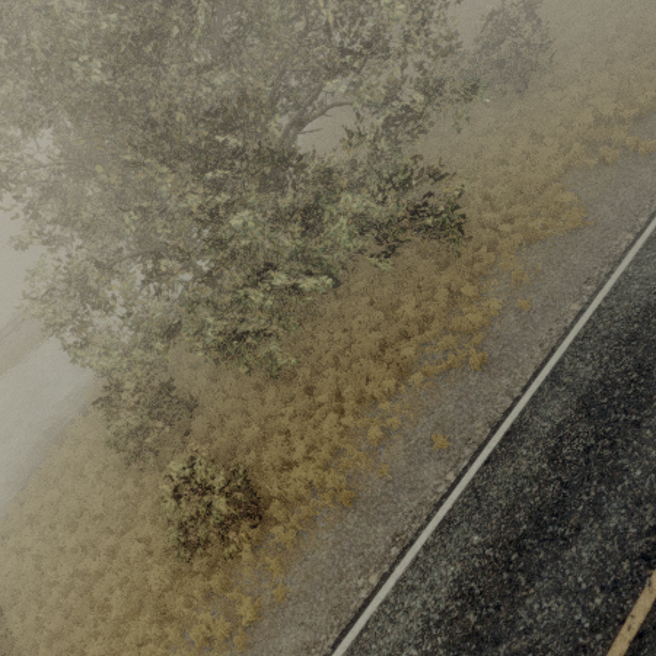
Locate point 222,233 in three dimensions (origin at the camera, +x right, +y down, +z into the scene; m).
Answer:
(-2.83, -2.41, 12.19)

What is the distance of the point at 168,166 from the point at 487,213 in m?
11.4

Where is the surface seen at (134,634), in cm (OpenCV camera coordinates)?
(-500, 794, 1101)

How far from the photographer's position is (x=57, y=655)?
11429mm

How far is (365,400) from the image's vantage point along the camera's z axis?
553 inches

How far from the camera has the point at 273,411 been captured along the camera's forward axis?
14.8 metres

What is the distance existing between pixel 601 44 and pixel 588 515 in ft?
75.6

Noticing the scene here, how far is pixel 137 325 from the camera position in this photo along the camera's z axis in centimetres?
1501

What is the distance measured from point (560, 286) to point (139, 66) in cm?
1215

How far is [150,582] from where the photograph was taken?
11.7 m

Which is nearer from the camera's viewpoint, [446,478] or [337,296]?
[446,478]

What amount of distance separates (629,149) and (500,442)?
1207 centimetres

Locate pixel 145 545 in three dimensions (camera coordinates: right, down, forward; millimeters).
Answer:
(-5449, 6486, 12873)

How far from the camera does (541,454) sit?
416 inches

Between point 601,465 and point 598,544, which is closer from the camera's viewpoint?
point 598,544

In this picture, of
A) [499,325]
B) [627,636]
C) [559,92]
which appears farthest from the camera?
[559,92]

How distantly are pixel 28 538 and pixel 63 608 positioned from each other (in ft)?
11.9

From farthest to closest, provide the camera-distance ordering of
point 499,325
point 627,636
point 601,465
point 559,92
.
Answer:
1. point 559,92
2. point 499,325
3. point 601,465
4. point 627,636

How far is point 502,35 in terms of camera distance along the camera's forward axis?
2274 centimetres

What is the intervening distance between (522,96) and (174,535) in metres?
23.8

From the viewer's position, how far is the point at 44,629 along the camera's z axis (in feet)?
40.1

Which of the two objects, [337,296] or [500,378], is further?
[337,296]

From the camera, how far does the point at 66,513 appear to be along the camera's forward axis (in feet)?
49.6
